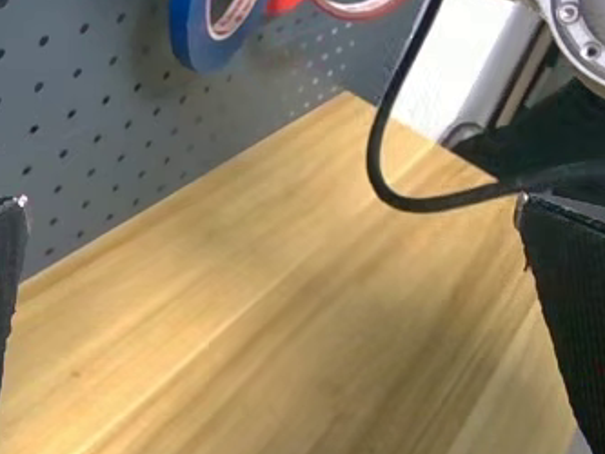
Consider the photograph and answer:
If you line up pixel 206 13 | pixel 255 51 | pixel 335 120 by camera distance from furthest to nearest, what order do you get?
pixel 335 120 > pixel 255 51 > pixel 206 13

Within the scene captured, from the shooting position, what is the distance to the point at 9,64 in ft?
0.922

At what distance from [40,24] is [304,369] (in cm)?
23.5

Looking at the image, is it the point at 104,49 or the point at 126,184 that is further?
the point at 126,184

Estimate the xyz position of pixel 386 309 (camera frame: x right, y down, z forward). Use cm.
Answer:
(5.0, 5.1, 46.4)

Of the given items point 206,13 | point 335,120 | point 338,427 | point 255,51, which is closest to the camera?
point 206,13

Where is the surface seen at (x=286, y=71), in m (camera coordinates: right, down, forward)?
(-0.013, -0.115, 0.521)

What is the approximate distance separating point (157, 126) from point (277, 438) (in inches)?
7.34

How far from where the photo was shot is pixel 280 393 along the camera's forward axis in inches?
15.40

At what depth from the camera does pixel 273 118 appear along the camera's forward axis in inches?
21.76

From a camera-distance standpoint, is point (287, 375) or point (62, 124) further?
point (287, 375)

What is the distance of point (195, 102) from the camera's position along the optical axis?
1.425 feet

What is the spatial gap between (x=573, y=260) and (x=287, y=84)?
0.457 metres

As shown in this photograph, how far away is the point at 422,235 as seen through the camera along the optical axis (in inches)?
21.01

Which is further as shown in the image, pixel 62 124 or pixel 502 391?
pixel 502 391

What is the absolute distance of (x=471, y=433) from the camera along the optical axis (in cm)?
41.7

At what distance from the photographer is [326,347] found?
0.425 meters

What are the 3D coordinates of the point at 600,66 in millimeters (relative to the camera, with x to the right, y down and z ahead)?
(84, -46, 209)

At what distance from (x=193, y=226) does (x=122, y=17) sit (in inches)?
6.73

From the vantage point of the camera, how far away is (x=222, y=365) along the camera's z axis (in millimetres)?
390

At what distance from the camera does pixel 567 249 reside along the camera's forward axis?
9.8 centimetres

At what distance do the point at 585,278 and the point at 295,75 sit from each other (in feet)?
1.529

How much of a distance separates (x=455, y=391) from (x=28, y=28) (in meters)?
0.309
